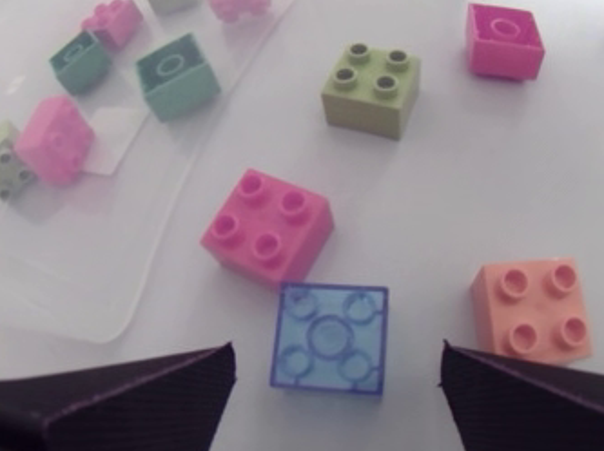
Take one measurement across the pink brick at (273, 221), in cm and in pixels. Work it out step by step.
Actual size ≈ 3.2 cm
Endpoints: (243, 274), (295, 185)
Apparent size = √((295 − 243)² + (274 − 185)²) = 103 px
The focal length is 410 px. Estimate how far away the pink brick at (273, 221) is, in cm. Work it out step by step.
Distance from the camera = focal length × actual size ÷ apparent size = 410 × 3.2 ÷ 103 = 12.7 cm
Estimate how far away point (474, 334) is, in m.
0.12
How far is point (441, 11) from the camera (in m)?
0.19
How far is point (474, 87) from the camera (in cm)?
16.5
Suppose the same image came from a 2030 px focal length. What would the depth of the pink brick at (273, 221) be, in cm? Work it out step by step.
Distance from the camera = focal length × actual size ÷ apparent size = 2030 × 3.2 ÷ 103 = 63.1 cm
